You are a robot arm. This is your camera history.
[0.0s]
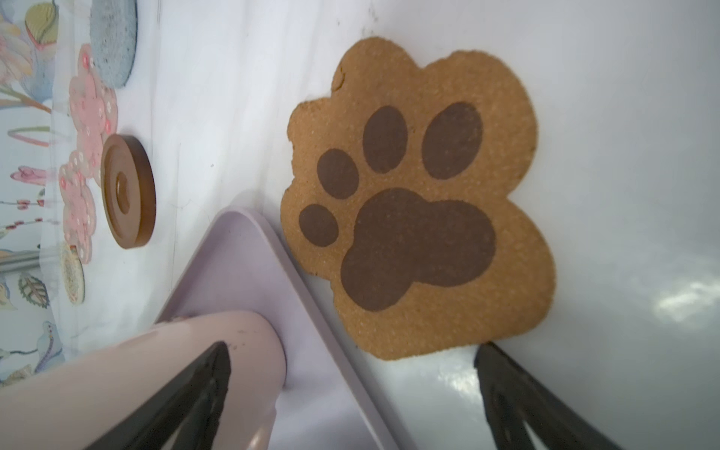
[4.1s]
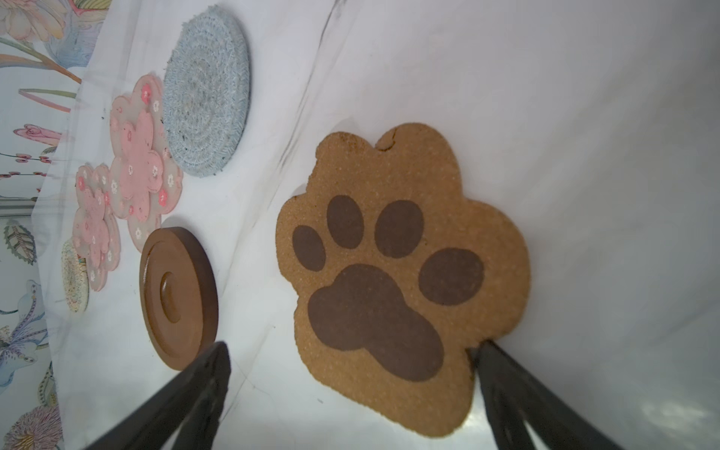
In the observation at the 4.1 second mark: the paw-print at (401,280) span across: 115 millimeters.
